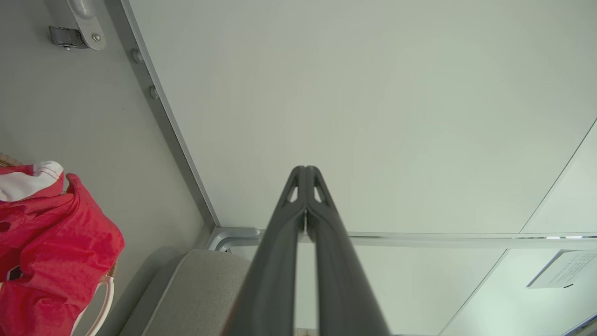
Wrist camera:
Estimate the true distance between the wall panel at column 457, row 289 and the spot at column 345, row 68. The distance is about 111.0 centimeters.
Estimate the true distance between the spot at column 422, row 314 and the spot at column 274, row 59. The distance is about 140.3 centimeters.
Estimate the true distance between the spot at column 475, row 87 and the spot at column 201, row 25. The distance is about 62.3 centimeters.
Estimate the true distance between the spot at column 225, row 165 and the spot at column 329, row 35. The distance is about 46.8 centimeters.
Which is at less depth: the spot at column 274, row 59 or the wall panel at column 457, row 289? The spot at column 274, row 59, I think.
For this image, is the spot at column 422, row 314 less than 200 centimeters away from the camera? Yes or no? yes
